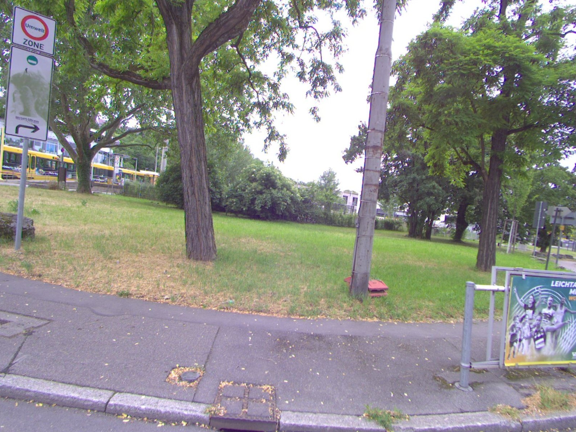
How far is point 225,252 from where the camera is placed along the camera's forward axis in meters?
8.25

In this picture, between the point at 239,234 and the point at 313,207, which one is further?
the point at 313,207

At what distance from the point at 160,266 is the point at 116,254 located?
1.16 meters

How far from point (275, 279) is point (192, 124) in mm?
3210

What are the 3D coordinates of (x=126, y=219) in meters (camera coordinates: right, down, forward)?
(-5.96, 0.12, 13.19)

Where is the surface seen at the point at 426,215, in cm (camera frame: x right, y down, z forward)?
(1108, 0, 2835)

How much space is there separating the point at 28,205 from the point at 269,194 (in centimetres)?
1357

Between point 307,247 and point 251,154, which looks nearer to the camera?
point 307,247

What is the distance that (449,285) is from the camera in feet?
24.9

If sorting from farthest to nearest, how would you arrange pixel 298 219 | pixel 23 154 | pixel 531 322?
1. pixel 23 154
2. pixel 298 219
3. pixel 531 322

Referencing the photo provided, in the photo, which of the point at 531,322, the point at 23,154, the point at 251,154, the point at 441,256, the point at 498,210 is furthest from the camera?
the point at 251,154

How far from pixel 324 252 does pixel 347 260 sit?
1.40 metres

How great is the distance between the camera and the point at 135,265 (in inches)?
249

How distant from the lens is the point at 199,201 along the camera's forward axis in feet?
23.0

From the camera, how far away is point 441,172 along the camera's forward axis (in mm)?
14285

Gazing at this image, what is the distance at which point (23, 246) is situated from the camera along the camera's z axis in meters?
6.66

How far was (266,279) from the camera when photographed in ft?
21.0

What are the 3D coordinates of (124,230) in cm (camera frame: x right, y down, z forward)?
(-460, 39, 1005)

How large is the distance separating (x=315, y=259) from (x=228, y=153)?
18.3 metres

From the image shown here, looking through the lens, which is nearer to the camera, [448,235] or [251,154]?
[448,235]

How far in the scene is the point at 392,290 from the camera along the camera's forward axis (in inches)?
249

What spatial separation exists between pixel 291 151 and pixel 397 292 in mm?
6800

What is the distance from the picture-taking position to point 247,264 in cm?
749
